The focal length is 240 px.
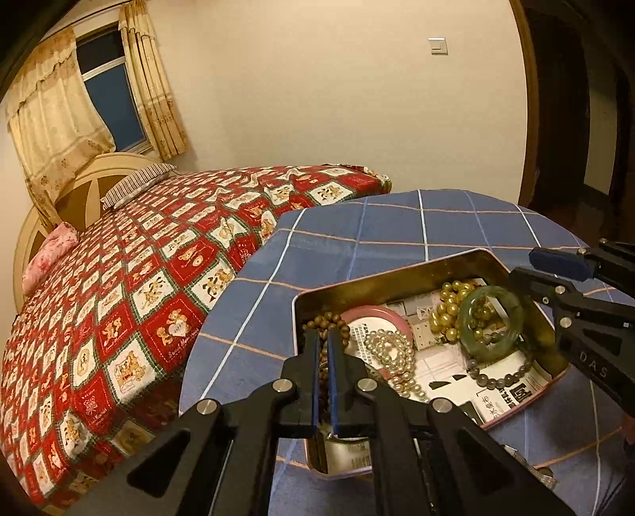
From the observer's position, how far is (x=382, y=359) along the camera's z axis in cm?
18.4

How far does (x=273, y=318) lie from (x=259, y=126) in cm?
203.0

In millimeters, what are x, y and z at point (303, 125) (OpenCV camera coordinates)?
(-122, -1065, 1521)

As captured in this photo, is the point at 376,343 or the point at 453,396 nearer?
the point at 453,396

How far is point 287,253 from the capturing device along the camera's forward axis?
32.4 centimetres

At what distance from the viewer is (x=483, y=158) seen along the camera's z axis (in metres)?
0.96

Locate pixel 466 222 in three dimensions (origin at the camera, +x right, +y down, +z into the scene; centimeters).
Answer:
(22.4, -7.8, 31.8)

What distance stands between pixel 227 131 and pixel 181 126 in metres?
0.49

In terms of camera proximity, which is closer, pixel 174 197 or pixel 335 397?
pixel 335 397

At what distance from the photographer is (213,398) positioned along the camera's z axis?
0.607 feet

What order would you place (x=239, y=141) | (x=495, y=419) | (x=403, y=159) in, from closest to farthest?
1. (x=495, y=419)
2. (x=403, y=159)
3. (x=239, y=141)

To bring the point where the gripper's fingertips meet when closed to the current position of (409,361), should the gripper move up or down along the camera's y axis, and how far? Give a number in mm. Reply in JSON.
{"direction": "down", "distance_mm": 36}

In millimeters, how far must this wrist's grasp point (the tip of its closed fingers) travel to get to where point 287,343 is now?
106

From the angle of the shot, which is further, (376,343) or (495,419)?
(376,343)

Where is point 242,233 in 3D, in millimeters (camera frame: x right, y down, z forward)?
(-135, -69, 407)

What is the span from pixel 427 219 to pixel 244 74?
2.04 metres

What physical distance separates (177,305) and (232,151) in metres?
2.35

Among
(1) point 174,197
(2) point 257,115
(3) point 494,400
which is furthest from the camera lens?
(2) point 257,115

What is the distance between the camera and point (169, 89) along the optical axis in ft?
4.51

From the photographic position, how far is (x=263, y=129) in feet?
5.73

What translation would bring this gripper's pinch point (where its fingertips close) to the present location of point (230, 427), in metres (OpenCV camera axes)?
(-0.026, 0.011, -0.072)

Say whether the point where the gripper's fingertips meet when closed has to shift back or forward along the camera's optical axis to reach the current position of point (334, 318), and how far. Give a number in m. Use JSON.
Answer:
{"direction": "forward", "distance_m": 0.077}

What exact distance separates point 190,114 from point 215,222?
2114mm

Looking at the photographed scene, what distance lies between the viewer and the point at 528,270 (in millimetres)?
125

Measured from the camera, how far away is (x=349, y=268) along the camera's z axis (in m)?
0.30

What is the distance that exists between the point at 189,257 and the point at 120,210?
1479 millimetres

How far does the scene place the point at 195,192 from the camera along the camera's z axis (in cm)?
78.1
